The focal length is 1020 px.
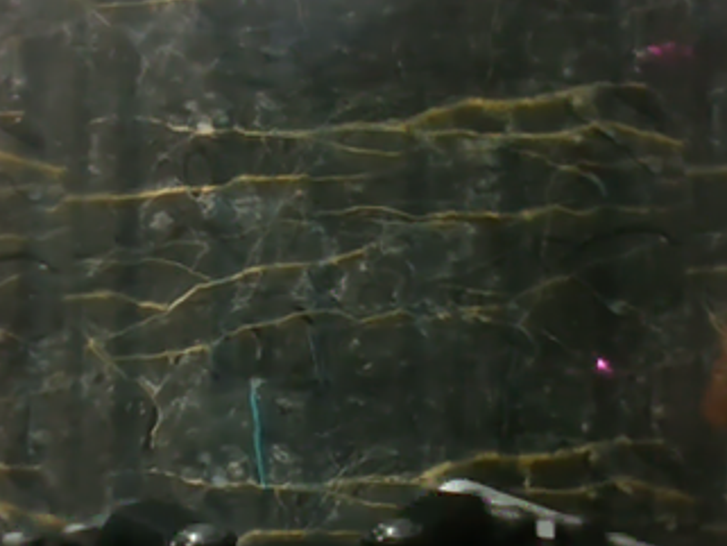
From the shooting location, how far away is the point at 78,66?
1.371 feet

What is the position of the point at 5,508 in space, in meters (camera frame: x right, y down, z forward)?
(-0.148, 0.097, 0.423)

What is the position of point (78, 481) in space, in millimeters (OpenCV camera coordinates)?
(-118, 86, 425)

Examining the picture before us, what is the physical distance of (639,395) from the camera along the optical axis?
0.44 metres

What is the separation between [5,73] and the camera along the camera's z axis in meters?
0.42

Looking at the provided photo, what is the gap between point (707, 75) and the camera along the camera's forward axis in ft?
1.42

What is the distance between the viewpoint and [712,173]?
17.07 inches

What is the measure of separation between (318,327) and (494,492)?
0.10 meters

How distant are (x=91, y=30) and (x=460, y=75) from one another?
155 millimetres

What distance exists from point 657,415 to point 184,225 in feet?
0.70

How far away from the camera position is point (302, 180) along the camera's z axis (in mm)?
425

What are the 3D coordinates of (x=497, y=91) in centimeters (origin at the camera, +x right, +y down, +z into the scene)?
(5.6, -7.6, 42.7)

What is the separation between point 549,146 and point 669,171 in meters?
0.05

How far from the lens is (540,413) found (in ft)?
1.42

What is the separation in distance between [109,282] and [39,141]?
6.5 cm

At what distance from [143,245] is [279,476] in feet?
0.37

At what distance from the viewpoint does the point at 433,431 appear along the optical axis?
0.43 metres

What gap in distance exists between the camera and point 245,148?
423 millimetres
